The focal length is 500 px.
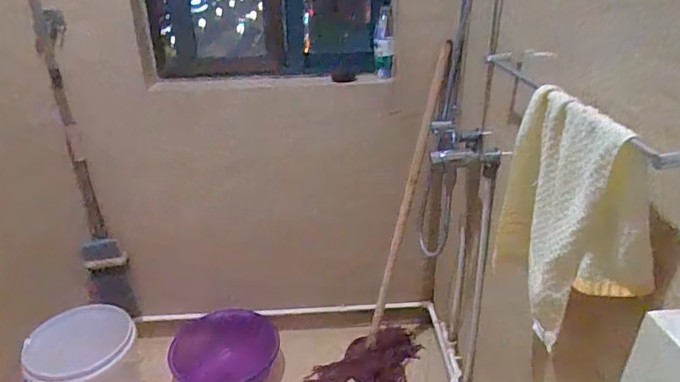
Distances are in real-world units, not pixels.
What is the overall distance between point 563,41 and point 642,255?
0.515 meters

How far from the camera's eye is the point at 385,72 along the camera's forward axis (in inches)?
58.72

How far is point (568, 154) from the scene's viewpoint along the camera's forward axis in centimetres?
69.1

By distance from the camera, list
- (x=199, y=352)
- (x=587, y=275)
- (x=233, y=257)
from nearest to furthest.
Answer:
(x=587, y=275)
(x=199, y=352)
(x=233, y=257)

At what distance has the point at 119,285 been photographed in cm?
205.9

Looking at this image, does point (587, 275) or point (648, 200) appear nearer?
point (648, 200)

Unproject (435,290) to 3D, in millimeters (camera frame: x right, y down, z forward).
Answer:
(370, 384, 1928)

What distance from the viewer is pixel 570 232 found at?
0.680 m

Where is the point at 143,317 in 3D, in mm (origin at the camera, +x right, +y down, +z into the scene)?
(-733, 472, 1855)

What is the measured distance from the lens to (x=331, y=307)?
1980 mm

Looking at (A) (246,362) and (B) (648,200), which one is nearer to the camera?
(B) (648,200)

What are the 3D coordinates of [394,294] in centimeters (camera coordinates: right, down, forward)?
(21.7, 41.0, 197.2)

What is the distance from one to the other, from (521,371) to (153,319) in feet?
4.326

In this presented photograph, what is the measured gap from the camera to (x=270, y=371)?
74.03 inches

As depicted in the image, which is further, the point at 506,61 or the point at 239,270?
the point at 239,270

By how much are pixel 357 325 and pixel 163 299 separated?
801mm

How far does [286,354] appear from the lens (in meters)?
1.903

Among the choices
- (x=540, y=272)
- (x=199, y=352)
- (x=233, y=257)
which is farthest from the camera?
(x=233, y=257)

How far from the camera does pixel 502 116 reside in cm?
121.7

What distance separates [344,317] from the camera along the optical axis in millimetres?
1949

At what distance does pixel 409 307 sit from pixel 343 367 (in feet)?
1.158

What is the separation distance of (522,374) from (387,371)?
538 mm

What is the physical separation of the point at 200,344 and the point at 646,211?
1.606 m
